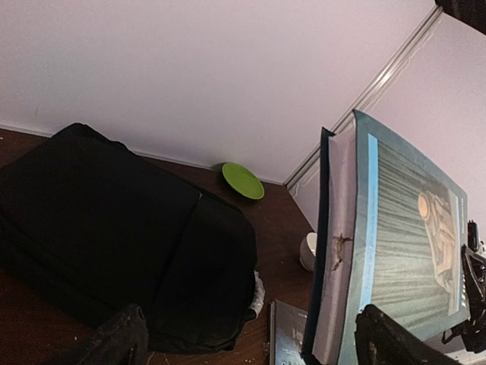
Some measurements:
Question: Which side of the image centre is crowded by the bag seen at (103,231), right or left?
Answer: left

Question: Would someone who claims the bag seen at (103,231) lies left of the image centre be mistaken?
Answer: no

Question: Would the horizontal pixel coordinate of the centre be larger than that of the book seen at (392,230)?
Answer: no

